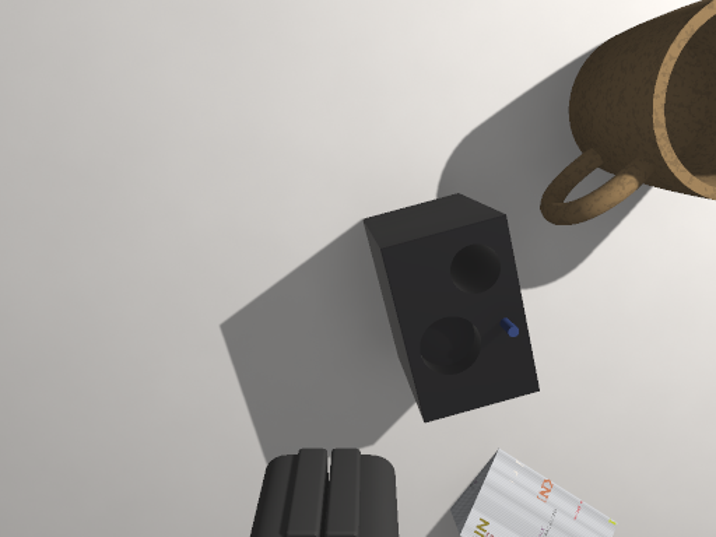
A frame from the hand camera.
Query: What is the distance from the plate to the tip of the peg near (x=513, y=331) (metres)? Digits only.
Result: 0.010
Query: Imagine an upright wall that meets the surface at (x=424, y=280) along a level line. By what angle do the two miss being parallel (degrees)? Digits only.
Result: 90
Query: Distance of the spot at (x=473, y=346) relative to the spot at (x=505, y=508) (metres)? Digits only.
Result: 0.138
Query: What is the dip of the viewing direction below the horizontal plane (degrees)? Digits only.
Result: 75
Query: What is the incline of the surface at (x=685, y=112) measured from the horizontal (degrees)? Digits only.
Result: 0
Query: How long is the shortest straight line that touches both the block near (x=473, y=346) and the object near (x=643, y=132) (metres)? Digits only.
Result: 0.026
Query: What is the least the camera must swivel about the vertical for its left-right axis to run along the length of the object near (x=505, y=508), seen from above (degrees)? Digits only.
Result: 35
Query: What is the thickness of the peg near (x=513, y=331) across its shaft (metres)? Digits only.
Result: 0.004
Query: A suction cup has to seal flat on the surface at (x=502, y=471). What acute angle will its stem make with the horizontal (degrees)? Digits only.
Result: 64
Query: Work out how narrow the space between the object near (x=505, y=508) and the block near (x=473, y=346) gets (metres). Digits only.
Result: 0.072
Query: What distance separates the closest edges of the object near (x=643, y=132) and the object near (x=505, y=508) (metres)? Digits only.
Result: 0.144
